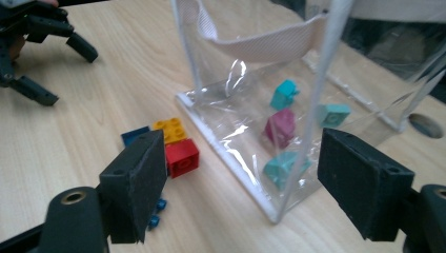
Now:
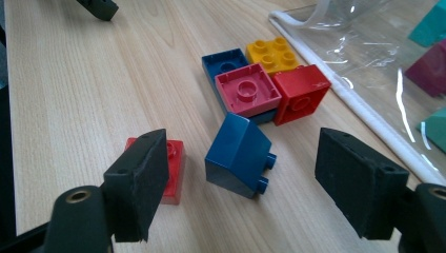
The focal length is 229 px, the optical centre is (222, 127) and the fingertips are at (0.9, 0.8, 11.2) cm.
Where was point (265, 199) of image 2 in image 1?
[159, 231]
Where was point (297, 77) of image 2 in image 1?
[178, 148]
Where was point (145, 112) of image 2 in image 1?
[79, 178]
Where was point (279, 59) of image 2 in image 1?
[173, 133]
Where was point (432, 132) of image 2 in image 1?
[269, 173]
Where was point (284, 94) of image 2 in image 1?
[168, 160]
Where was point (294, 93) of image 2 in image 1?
[174, 159]
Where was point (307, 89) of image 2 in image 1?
[184, 155]
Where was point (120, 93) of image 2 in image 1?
[59, 164]
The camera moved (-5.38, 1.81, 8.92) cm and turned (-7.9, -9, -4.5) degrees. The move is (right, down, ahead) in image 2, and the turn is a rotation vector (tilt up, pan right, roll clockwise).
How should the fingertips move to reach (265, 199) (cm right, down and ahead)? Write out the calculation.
Match in image 1: (159, 231)
Lens distortion: small
Corrected for the turn = (159, 231) rotated by (7.9, 9, 4.5) degrees = (192, 189)
Disparity in x = 192 - 265 = -73 px
Pixels from centre = 192 - 222 = -30 px
Depth = (focal length * move right - pixels from centre * move ahead) / disparity = (229 * (-5.38) - (-30) * 8.92) / (-73) = (-1232.02 - (-267.6)) / (-73) = -964.42 / (-73) = 13.2 cm
Right of the camera = (x - centre x) * depth / focal length = (265 - 222) * 13.2 / 229 = 2.5 cm
Down from the camera = (y - centre y) * depth / focal length = (199 - 127) * 13.2 / 229 = 4.2 cm
From the fingertips = (right, down, depth) - fingertips = (2.5, 4.2, 13.2) - (0.9, 0.8, 11.2) = (1.6, 3.4, 2.0) cm
Between the fingers? no
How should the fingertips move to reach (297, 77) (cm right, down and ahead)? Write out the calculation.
Match in image 1: (178, 148)
Lens distortion: small
Corrected for the turn = (178, 148) rotated by (7.9, 9, 4.5) degrees = (214, 114)
Disparity in x = 214 - 297 = -83 px
Pixels from centre = 214 - 222 = -8 px
Depth = (focal length * move right - pixels from centre * move ahead) / disparity = (229 * (-5.38) - (-8) * 8.92) / (-83) = (-1232.02 - (-71.36)) / (-83) = -1160.66 / (-83) = 14.0 cm
Right of the camera = (x - centre x) * depth / focal length = (297 - 222) * 14.0 / 229 = 4.6 cm
Down from the camera = (y - centre y) * depth / focal length = (77 - 127) * 14.0 / 229 = -3.1 cm
From the fingertips = (right, down, depth) - fingertips = (4.6, -3.1, 14.0) - (0.9, 0.8, 11.2) = (3.7, -3.9, 2.8) cm
Between the fingers? no
